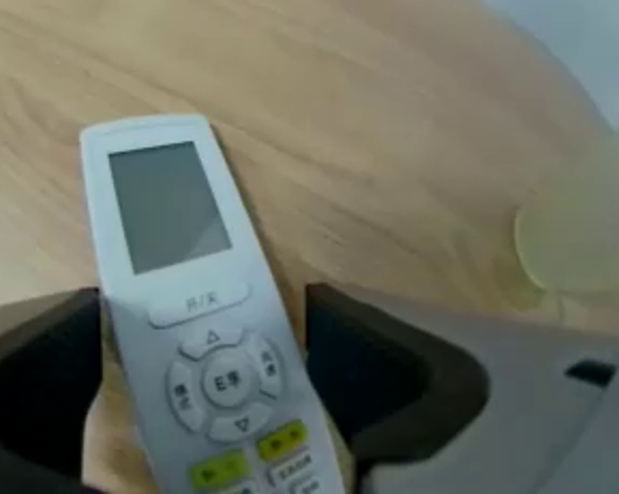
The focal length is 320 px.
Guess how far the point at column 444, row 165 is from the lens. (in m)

Roughly 0.179 meters from the viewpoint.

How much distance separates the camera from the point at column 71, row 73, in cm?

I'd estimate 10.5 centimeters.

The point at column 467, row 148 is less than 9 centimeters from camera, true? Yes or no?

no

